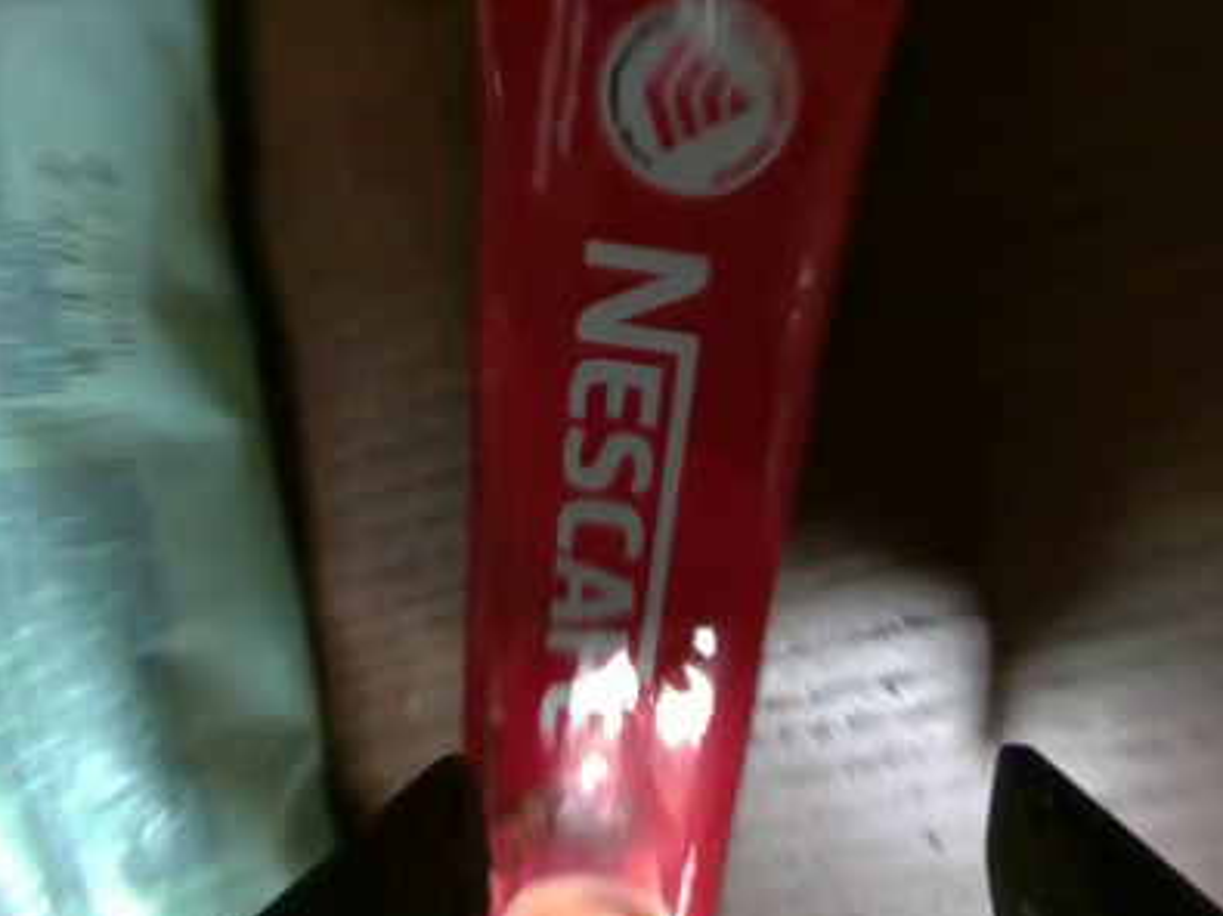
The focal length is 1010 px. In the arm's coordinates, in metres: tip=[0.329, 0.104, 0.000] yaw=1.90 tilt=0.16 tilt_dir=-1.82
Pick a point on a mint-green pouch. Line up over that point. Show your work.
Mint-green pouch: at (32, 815)
Spot straight below the gripper: (724, 819)
Gap right in the picture ~ -0.063 m
Gap up in the picture ~ 0.004 m
Picture right, in the arm's axes = (cos(yaw), sin(yaw)) = (cos(1.90), sin(1.90)) = (-0.323, 0.946)
Picture up, in the arm's axes = (-sin(yaw), cos(yaw)) = (-0.946, -0.323)
Move = gap right * picture right + gap up * picture up = -0.063 * (-0.323, 0.946) + 0.004 * (-0.946, -0.323) = (0.017, -0.061) m
Target = tip + move = (0.329, 0.104) + (0.017, -0.061) = (0.346, 0.043) m
Distance to move = sqrt(0.017**2 + (-0.061)**2) = 0.063 m
Lined up before moving (within 0.02 m)? 0.063 >= 0.02, so no
